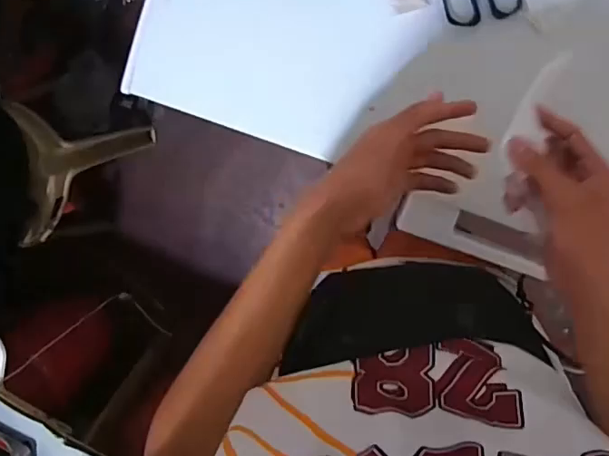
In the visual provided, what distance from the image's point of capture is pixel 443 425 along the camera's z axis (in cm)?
33.0

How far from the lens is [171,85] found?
59.4cm

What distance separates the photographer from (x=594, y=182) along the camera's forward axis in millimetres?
380

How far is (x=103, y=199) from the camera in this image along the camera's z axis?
59.65 inches

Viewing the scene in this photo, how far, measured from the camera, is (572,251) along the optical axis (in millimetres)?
362

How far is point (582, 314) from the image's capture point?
0.36 meters

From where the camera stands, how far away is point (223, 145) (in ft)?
4.83

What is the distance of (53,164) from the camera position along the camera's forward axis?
1095 millimetres
